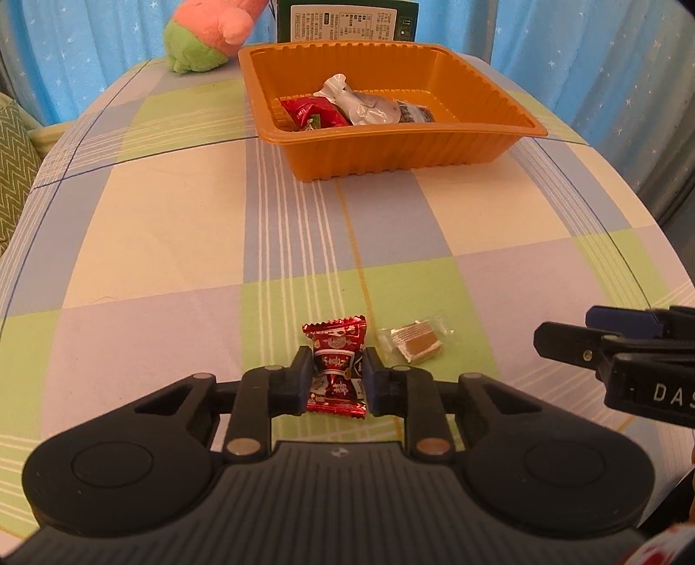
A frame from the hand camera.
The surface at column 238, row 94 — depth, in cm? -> 35.7 cm
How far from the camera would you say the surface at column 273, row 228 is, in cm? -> 22.9 cm
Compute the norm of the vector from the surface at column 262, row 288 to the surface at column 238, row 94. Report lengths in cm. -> 29.9 cm
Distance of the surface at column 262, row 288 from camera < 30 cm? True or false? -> true
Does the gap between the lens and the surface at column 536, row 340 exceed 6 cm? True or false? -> true
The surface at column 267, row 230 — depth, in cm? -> 22.8 cm
